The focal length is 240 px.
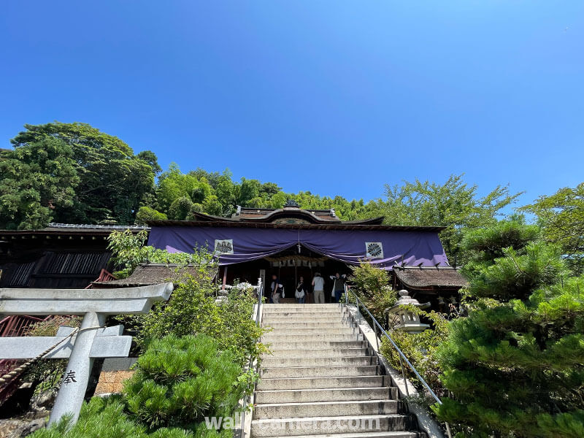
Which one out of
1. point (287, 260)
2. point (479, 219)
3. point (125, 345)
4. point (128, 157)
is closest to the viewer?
point (125, 345)

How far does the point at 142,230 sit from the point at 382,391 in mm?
10639

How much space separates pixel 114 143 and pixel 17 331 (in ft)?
104

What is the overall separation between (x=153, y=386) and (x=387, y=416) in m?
4.04

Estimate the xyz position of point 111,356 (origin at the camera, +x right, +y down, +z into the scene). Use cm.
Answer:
(-220, 167, 294)

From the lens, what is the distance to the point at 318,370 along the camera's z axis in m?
5.41

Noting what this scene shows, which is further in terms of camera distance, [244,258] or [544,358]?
[244,258]

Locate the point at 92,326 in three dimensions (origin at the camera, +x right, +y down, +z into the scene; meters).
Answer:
(-2.59, 1.39, 3.13)

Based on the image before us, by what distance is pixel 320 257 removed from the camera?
12.9 metres

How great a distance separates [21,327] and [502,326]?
1049 centimetres

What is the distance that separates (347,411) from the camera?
4.42 metres

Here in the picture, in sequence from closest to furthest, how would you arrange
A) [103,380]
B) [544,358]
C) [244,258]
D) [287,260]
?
[544,358]
[103,380]
[244,258]
[287,260]

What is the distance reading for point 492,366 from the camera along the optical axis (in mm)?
3074

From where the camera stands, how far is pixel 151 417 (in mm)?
2398

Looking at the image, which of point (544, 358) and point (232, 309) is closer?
point (544, 358)

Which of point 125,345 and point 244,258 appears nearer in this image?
point 125,345

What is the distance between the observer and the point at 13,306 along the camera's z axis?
312 centimetres

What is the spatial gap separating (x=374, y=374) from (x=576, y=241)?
7.87 meters

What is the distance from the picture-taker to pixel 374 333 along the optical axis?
21.9 ft

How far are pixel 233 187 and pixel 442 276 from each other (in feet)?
100

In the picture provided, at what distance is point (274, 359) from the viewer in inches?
223

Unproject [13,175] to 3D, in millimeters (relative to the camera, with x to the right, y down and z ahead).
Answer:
(-18372, -2865, 15969)

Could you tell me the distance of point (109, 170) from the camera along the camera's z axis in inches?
1126
